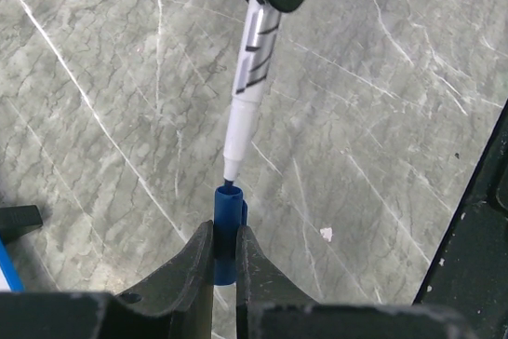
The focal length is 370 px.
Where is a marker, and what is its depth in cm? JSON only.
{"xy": [261, 22], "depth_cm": 10.3}
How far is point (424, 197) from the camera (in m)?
0.256
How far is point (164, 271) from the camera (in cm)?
9.5
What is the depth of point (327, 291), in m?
0.235
